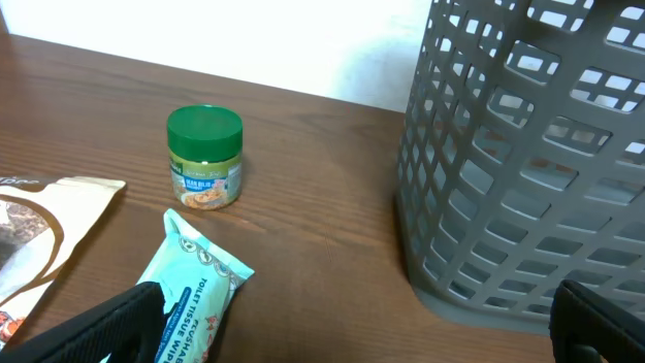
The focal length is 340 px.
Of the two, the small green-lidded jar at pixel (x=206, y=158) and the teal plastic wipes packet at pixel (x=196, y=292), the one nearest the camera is the teal plastic wipes packet.
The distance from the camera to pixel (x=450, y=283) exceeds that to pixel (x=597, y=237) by 59 millimetres.
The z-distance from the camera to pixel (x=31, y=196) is 261 millimetres.
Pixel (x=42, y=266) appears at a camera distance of 240 millimetres.
